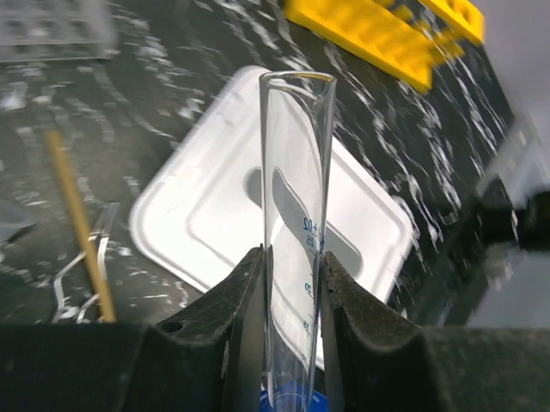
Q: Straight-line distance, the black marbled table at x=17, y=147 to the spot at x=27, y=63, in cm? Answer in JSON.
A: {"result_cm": 6.1}
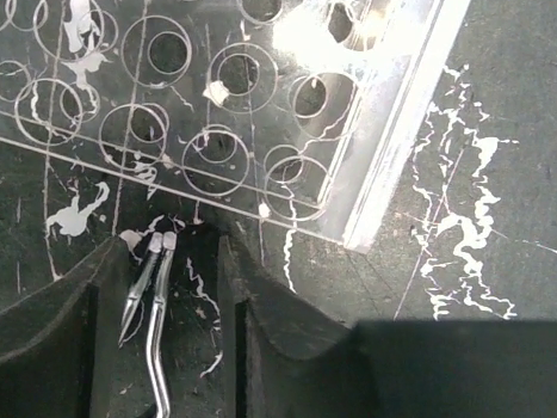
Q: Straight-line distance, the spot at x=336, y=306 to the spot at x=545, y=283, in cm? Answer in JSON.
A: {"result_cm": 6.2}
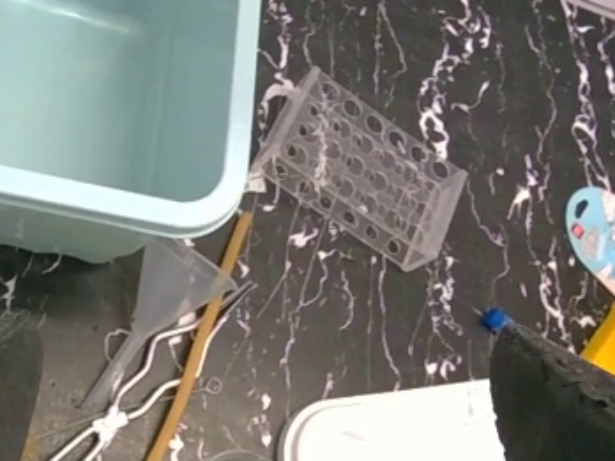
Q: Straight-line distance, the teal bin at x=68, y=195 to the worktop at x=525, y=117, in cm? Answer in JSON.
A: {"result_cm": 44.6}
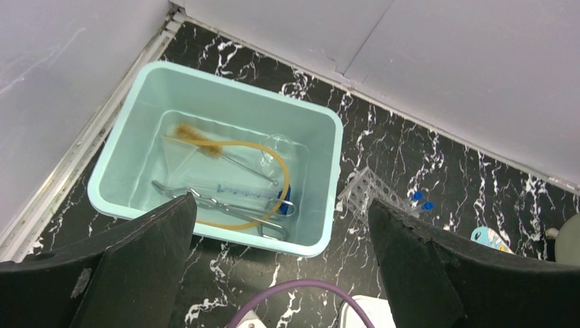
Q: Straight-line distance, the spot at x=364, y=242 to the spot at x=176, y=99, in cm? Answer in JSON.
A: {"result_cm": 40.4}
